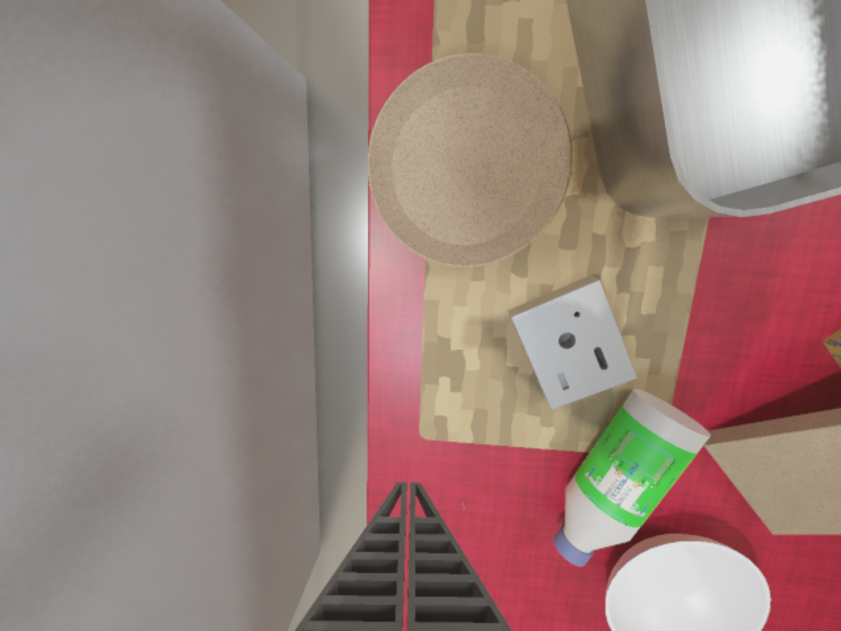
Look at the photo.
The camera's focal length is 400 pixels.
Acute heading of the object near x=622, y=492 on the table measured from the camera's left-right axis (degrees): 64°
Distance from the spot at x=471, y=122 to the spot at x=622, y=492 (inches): 12 in
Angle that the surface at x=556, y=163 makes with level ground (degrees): 51°
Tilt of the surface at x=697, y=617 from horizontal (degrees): 43°
